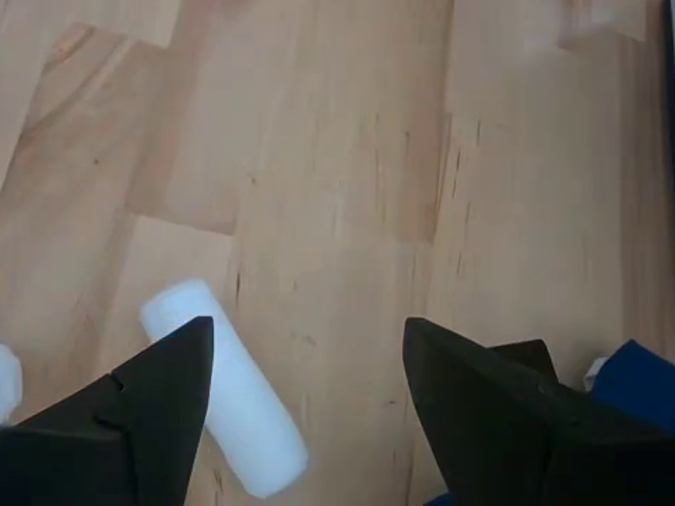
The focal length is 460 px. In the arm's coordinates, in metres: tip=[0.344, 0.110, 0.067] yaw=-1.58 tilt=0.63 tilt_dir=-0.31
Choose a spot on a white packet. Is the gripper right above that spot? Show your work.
White packet: pixel (224, 385)
Going straight down, the gripper lands at: (256, 346)
Offset right in the picture ≈ -0.014 m
Offset up in the picture ≈ -0.015 m
Picture right, in the arm's axes = (cos(yaw), sin(yaw)) = (cos(-1.58), sin(-1.58)) = (-0.009, -1.000)
Picture up, in the arm's axes = (-sin(yaw), cos(yaw)) = (1.000, -0.009)
Move = offset right × picture right + offset up × picture up = -0.014 × (-0.009, -1.000) + (-0.015) × (1.000, -0.009) = (-0.015, 0.014) m
Target = tip + move = (0.344, 0.110) + (-0.015, 0.014) = (0.329, 0.124) m
Distance to move = √((-0.015)² + 0.014²) = 0.021 m
Lined up (within 0.02 m)? 0.021 ≥ 0.02, so no
